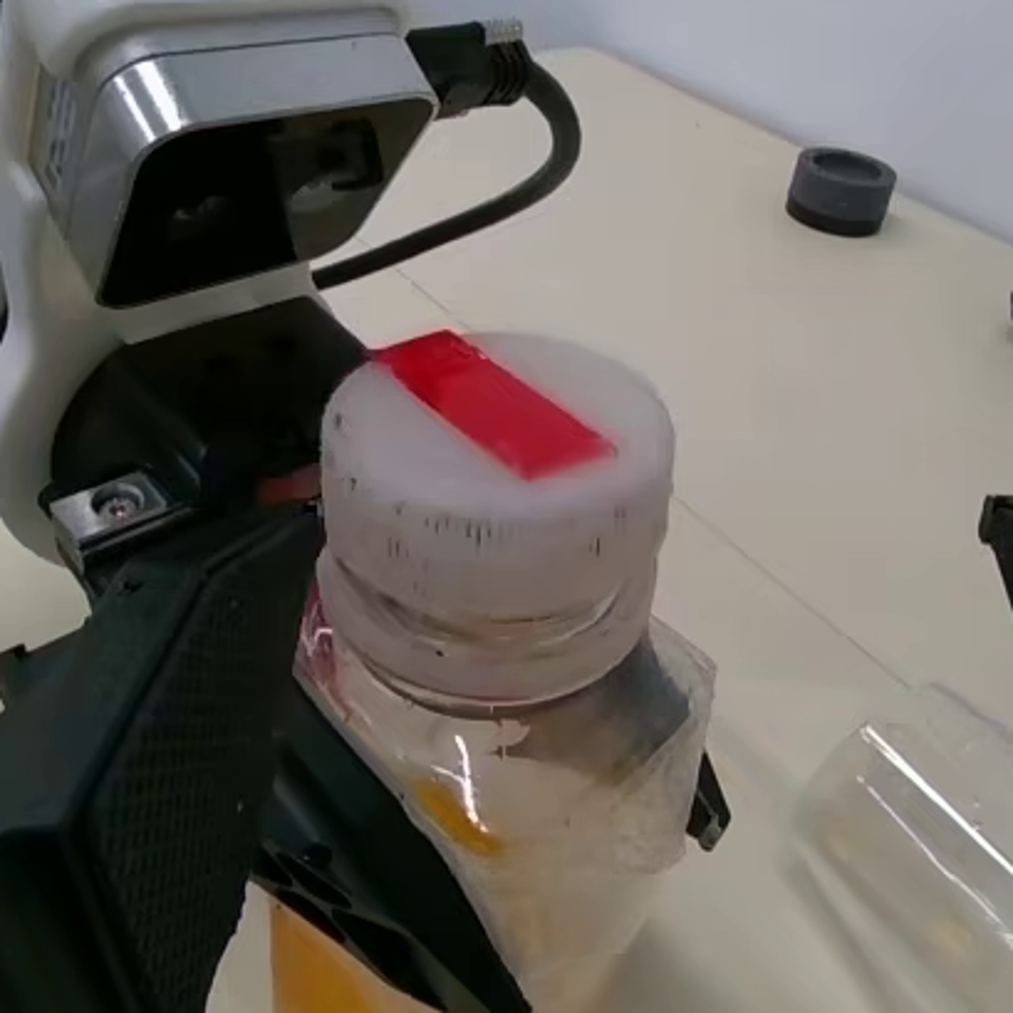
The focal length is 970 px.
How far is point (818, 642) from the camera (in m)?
0.339
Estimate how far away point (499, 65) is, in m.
0.153
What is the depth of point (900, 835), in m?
0.284
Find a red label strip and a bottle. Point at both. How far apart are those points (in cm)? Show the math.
Red label strip: at (528, 432), depth ≈ 10.5 cm
Bottle: at (484, 647), depth ≈ 9.8 cm
Gap across the image ≈ 2.2 cm
Depth gap = 10.5 - 9.8 = 0.7 cm
Straight-line distance = sqrt(gap across the image^2 + depth gap^2) = sqrt(2.2^2 + 0.7^2) = 2.3 cm
